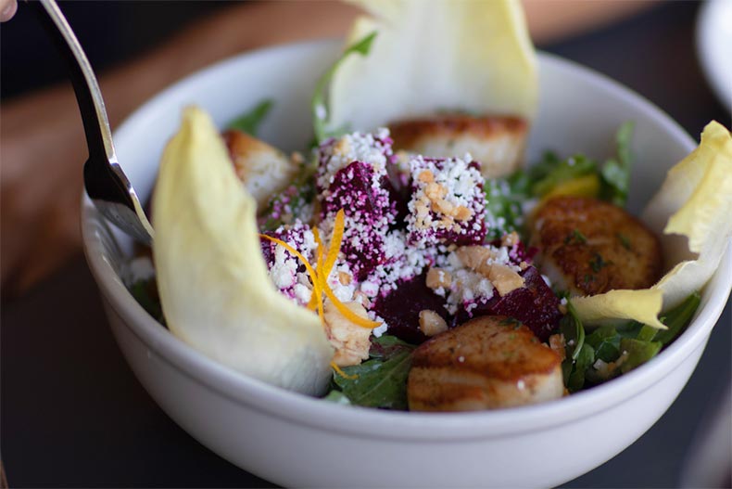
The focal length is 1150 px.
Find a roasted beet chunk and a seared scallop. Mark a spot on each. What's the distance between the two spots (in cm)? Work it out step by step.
Roasted beet chunk: at (359, 215), depth ≈ 33.5 cm
Seared scallop: at (483, 367), depth ≈ 29.9 cm
Offset across the image ≈ 5.2 cm
Depth offset = 33.5 - 29.9 = 3.6 cm
Straight-line distance = √(offset across the image² + depth offset²) = √(5.2² + 3.6²) = 6.3 cm
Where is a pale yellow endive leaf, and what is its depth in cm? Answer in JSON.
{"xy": [225, 269], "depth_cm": 28.3}
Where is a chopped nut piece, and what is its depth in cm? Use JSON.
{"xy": [347, 334], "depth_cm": 31.9}
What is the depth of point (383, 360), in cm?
32.5
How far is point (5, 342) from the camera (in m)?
0.39
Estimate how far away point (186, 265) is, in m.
0.28
